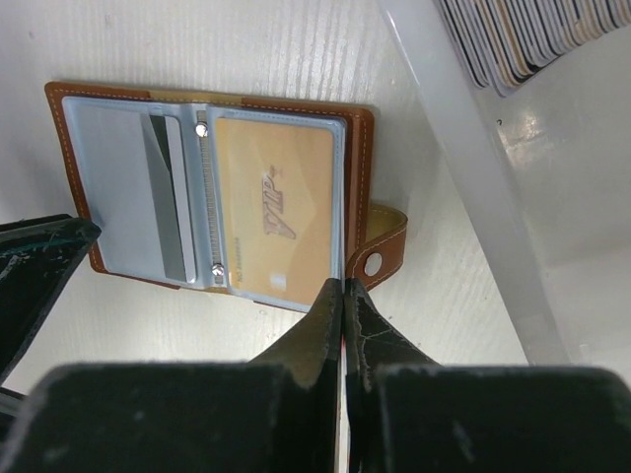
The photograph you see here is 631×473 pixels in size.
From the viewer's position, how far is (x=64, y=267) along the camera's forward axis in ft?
0.730

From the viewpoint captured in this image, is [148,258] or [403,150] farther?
[148,258]

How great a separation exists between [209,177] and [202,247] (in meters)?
0.040

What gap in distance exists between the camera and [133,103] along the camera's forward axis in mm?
201

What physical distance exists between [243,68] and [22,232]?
5.10 inches

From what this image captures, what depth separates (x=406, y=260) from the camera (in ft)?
0.657

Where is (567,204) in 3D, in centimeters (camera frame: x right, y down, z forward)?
(10.1, -1.3, 16.2)

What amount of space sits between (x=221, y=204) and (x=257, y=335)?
83 mm

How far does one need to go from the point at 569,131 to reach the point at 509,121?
0.022 metres

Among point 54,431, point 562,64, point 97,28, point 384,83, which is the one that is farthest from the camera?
point 97,28

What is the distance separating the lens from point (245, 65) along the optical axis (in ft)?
0.623

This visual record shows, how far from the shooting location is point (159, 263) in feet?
0.788

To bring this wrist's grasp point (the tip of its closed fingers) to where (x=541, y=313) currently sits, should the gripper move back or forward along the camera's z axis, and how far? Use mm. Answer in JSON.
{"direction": "back", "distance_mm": 46}

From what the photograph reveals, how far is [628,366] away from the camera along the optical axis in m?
0.185

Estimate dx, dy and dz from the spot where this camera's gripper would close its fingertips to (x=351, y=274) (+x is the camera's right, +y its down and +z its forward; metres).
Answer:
(0.005, -0.002, 0.019)

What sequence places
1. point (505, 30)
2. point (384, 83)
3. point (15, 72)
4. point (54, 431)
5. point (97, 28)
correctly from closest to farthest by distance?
point (54, 431)
point (505, 30)
point (384, 83)
point (97, 28)
point (15, 72)

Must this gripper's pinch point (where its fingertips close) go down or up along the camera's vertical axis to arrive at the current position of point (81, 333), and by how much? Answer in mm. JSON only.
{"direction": "down", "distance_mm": 48}

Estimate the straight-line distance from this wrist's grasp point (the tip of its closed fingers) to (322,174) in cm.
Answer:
5.7

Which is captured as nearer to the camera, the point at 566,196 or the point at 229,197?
the point at 566,196

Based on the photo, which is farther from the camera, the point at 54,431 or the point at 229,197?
the point at 229,197

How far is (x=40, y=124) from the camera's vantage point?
235mm

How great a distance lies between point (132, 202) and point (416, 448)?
0.224 meters

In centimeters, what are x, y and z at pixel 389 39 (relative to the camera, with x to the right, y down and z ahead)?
(3.0, -7.8, 16.6)

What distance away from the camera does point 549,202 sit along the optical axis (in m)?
0.164

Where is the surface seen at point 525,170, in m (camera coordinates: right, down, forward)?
(0.083, -0.026, 0.162)

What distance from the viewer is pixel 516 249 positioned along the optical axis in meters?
0.099
